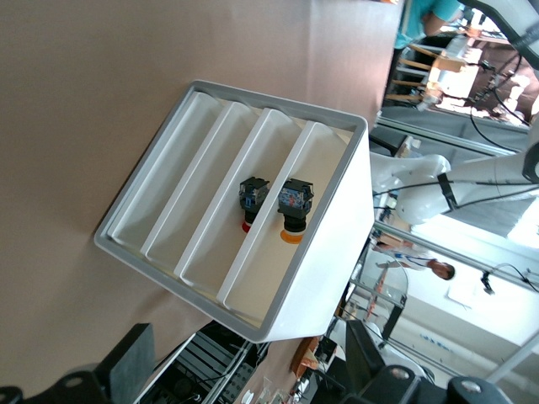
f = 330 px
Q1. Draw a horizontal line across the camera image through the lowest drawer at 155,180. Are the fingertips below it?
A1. yes

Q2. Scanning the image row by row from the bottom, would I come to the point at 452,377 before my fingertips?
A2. yes

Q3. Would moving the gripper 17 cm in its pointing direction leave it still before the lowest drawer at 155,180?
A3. yes

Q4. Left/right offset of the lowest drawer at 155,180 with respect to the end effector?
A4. left: 16.5 cm

